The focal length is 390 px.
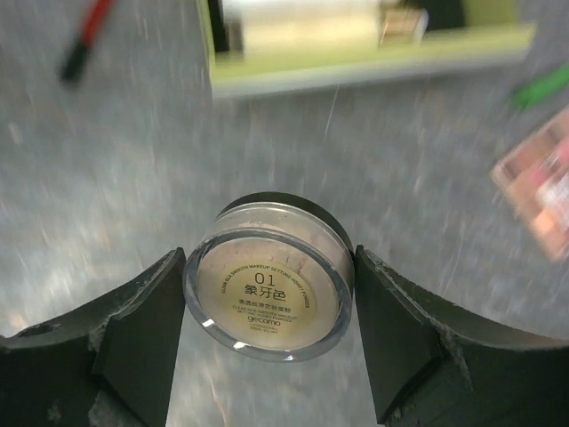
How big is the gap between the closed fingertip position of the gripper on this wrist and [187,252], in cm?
17.5

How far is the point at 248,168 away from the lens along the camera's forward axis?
319mm

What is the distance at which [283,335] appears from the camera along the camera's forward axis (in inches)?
5.45

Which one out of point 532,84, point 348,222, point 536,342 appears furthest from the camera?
point 532,84

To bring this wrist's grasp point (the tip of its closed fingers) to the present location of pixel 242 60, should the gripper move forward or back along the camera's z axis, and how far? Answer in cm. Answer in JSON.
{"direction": "forward", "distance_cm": 10.6}

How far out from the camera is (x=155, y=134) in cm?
30.8

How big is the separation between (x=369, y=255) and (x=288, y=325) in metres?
0.038

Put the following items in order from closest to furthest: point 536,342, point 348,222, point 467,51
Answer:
point 536,342 → point 467,51 → point 348,222

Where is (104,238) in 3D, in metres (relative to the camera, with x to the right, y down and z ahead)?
(-0.142, 0.020, 0.298)

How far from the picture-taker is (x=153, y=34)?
0.312 metres

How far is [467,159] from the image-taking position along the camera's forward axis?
352 mm

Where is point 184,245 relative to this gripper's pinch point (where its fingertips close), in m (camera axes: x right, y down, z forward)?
(-0.075, 0.009, 0.158)

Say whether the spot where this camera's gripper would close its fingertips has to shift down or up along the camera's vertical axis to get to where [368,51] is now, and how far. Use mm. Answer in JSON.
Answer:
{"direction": "up", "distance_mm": 131}

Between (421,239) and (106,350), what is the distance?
30.9 centimetres

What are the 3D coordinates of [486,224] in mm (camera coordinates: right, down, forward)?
(183, 10, 351)

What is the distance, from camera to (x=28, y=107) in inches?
11.57

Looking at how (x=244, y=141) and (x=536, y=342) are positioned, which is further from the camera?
(x=244, y=141)

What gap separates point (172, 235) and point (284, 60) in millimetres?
158

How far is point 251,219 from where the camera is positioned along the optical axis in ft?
0.421

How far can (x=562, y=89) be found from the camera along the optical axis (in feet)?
1.218

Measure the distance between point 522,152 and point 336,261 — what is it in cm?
31.3

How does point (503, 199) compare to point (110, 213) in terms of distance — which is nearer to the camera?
point (110, 213)

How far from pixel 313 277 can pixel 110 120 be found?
250 mm

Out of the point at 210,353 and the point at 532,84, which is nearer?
the point at 210,353

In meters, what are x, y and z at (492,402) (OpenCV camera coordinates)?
(0.031, 0.028, 0.058)

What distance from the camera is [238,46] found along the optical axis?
272 millimetres

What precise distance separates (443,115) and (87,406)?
35.7cm
